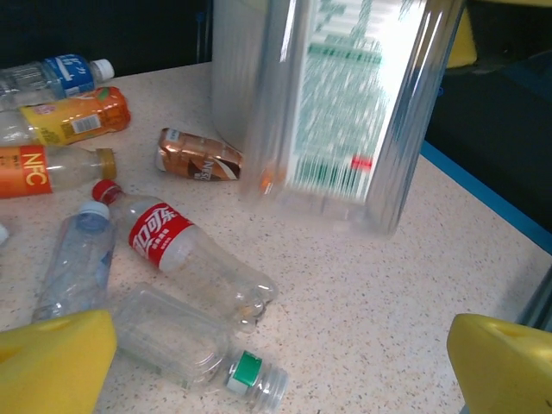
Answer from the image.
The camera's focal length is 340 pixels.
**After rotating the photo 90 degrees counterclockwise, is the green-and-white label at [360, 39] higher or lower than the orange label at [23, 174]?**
higher

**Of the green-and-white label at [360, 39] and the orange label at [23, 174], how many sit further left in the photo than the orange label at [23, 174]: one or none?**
none

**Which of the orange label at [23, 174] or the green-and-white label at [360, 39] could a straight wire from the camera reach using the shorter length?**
the green-and-white label

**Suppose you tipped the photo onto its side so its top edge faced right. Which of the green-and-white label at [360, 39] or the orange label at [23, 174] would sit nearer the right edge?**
the green-and-white label

